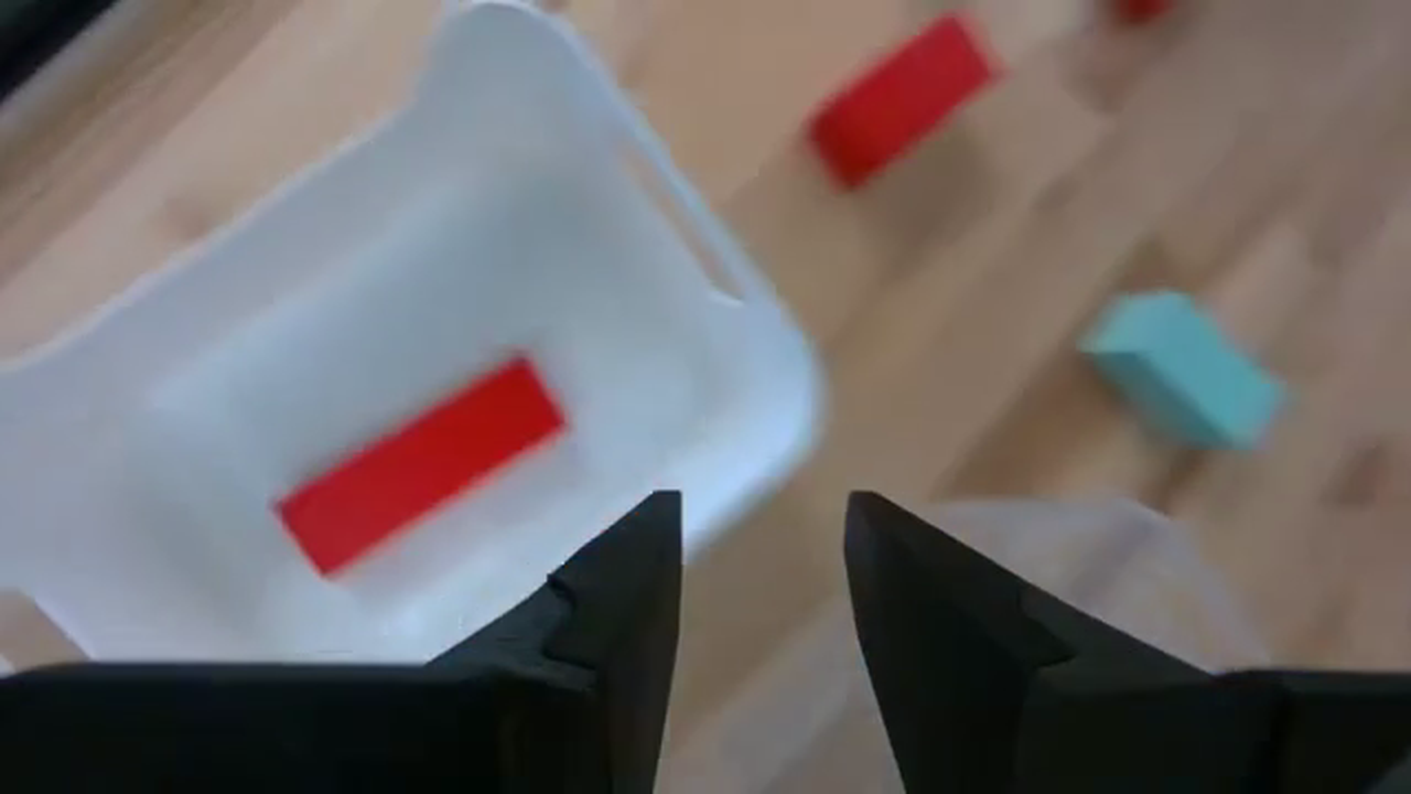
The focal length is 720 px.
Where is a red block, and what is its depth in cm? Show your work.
Position in the image: (349, 508)
Opposite edges: (298, 541), (543, 387)
Span in the image = sqrt((543 - 298)**2 + (541 - 387)**2) = 289 px
Actual span ~ 9.4 cm
Distance = focal length * actual span / span in the image = 720 * 9.4 / 289 = 23.4 cm
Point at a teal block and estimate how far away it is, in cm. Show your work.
Position in the image: (1193, 384)
Opposite edges: (1111, 305), (1256, 441)
Span in the image = sqrt((1256 - 1111)**2 + (441 - 305)**2) = 199 px
Actual span ~ 7.5 cm
Distance = focal length * actual span / span in the image = 720 * 7.5 / 199 = 27.1 cm
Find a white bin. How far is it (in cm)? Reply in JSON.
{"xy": [501, 230], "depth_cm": 24.9}
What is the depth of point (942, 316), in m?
0.28
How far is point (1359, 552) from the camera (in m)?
0.32
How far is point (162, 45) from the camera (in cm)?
22.9
